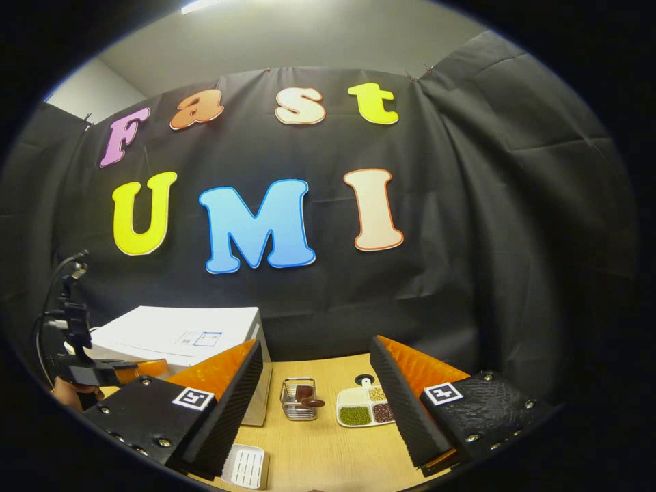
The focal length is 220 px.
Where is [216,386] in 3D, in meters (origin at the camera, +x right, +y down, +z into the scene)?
(-0.052, 0.077, 0.074)

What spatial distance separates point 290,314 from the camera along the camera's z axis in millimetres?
635

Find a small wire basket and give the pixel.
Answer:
[297,400]

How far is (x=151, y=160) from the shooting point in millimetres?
545

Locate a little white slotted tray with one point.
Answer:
(246, 466)

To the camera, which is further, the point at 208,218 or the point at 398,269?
the point at 398,269

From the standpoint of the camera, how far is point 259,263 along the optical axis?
626 mm

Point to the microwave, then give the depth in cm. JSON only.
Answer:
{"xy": [181, 335], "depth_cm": 34.5}

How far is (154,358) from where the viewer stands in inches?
9.15

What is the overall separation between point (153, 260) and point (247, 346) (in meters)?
0.673

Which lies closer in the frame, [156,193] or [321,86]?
[156,193]

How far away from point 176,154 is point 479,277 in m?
1.170

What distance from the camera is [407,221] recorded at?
0.702m

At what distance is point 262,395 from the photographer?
0.383 meters

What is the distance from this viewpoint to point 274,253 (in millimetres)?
635

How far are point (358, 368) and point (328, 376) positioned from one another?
0.096 metres

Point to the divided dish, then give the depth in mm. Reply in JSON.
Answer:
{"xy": [362, 406], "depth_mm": 369}

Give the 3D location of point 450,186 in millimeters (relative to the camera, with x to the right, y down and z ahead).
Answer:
(450, -247, 680)

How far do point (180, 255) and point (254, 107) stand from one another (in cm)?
65.7

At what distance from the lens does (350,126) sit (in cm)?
68.8

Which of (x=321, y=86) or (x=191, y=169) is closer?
(x=191, y=169)
